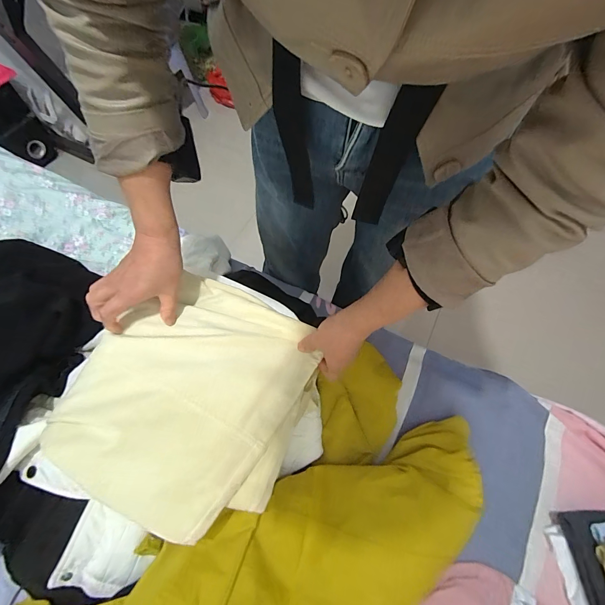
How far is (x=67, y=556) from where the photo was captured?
0.381 m

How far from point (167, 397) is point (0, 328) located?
0.322 m

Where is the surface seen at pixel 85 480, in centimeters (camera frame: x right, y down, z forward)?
(-21.0, 17.1, 32.2)

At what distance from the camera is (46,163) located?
56.14 inches

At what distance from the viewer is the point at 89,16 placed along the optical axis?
10.18 inches

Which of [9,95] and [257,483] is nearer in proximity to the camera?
[257,483]

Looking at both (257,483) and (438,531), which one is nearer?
(257,483)

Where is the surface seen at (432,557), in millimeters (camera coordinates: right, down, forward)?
(163, 319, 419)

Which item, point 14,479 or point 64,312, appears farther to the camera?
point 64,312

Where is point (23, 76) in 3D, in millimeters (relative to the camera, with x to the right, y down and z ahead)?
(-1085, -877, 1300)

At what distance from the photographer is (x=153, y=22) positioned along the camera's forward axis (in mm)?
280

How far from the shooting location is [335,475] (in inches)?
18.55

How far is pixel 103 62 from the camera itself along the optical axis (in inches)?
11.13

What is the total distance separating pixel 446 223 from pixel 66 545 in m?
0.533

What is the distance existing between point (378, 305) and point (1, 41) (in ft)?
5.943

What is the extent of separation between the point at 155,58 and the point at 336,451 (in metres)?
0.523

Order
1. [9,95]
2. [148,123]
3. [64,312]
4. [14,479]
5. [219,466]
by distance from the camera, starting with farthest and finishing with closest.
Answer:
[9,95], [64,312], [14,479], [219,466], [148,123]

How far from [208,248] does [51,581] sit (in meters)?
0.503

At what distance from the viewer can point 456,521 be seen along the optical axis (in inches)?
17.73

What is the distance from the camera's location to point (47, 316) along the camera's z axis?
0.509m

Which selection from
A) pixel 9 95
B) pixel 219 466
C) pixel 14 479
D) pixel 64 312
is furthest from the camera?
pixel 9 95

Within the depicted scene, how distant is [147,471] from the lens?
1.092 ft

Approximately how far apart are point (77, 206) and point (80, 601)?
0.655 meters
